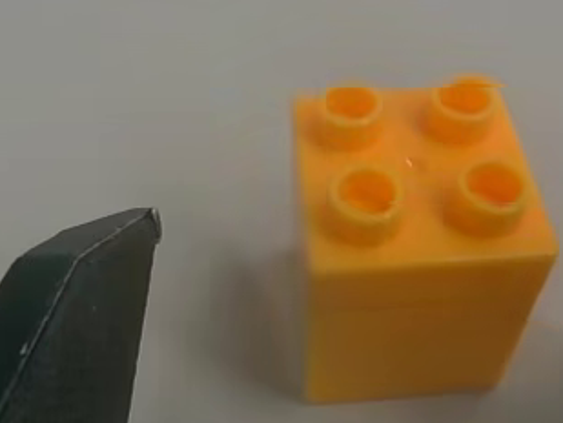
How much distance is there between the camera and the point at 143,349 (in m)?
0.114

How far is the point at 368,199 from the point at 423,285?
0.51 inches

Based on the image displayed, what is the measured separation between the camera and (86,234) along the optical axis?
0.279ft

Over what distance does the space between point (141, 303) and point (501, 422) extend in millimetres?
58

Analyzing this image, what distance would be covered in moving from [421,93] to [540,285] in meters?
0.032

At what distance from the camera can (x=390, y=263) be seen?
0.284 feet

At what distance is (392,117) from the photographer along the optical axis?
0.331ft

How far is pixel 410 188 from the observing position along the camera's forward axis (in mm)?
93

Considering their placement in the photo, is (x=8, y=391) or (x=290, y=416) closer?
(x=8, y=391)

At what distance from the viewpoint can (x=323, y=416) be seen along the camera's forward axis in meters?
0.109

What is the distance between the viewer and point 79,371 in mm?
71

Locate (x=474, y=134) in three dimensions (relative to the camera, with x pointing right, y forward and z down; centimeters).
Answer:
(2.6, 9.6, -1.1)

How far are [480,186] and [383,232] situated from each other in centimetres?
1.6

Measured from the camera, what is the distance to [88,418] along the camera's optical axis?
7.3 cm

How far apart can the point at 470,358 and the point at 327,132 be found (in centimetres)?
3.9

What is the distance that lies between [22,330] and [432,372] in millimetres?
62

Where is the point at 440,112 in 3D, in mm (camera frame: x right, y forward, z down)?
(21, 96, -13)

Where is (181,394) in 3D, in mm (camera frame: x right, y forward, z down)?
(-15, 110, 27)

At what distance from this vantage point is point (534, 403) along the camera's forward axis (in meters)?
0.111
